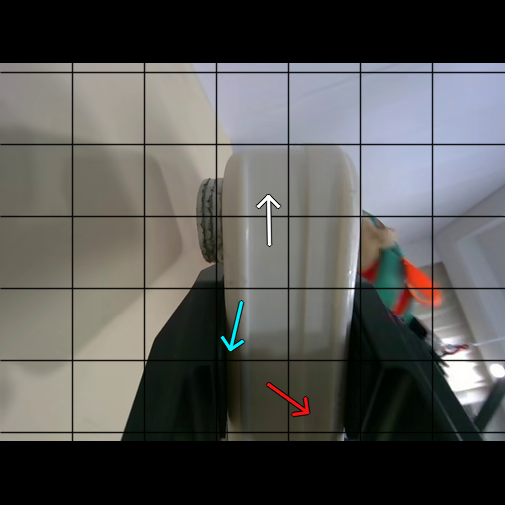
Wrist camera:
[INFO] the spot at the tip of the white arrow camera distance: 2.5 inches.
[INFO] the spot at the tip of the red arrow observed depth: 2.6 inches.
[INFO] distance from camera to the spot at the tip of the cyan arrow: 2.6 inches.
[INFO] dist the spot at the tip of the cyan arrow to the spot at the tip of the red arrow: 0.8 inches.
